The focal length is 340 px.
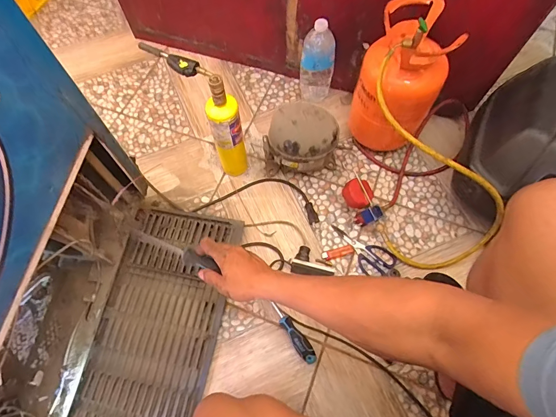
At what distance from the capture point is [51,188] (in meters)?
0.51

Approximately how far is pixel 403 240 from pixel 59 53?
1290 millimetres

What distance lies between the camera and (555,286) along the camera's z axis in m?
0.39

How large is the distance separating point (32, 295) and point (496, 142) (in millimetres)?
1051

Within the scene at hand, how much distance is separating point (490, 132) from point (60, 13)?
4.838 feet

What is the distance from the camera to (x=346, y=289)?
0.43 m

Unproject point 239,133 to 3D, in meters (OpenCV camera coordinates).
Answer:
(-0.091, -0.174, 0.796)

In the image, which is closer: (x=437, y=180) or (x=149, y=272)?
(x=149, y=272)

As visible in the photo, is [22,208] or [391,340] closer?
[391,340]

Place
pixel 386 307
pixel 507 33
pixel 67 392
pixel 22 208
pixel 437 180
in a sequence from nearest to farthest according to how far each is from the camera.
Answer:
pixel 386 307 → pixel 22 208 → pixel 67 392 → pixel 507 33 → pixel 437 180

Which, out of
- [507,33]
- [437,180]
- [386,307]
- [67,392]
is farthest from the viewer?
[437,180]

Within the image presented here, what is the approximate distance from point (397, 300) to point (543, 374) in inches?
5.68

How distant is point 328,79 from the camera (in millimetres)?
1021

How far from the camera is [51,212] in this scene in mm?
518

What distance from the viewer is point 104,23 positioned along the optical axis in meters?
1.22

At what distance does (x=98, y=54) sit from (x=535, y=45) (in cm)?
146.7

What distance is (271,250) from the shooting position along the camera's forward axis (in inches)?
34.24

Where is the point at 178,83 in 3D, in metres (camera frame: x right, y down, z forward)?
(-0.322, -0.402, 1.096)

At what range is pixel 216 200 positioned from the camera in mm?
929

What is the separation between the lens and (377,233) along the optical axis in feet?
2.87

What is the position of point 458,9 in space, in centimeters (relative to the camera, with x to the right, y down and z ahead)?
(38.7, -42.8, 76.0)

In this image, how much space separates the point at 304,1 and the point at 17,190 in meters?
0.75
